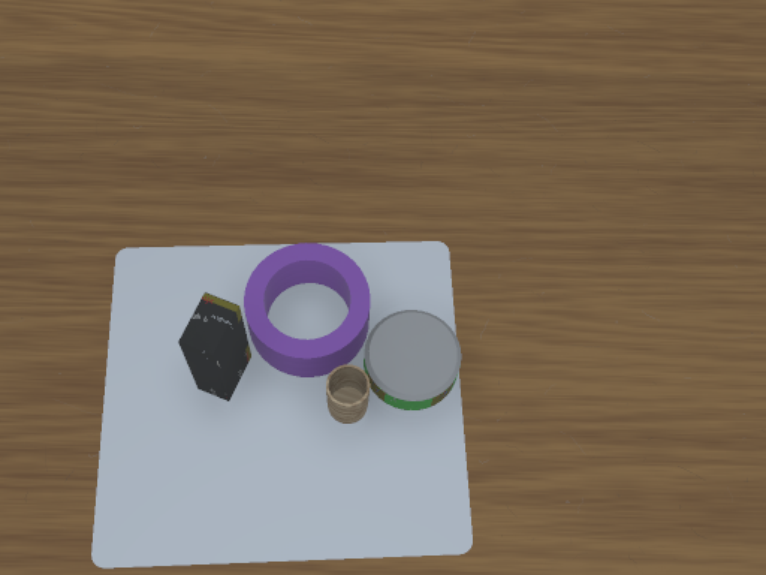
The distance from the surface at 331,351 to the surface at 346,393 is 5.2 centimeters.
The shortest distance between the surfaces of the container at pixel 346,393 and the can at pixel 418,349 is 0.6 centimeters.
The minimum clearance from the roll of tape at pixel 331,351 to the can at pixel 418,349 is 0.5 centimeters.
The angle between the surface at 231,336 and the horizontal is 89°.
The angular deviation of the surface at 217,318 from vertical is 90°.
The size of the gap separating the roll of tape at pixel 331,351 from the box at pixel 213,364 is 0.7 centimeters.
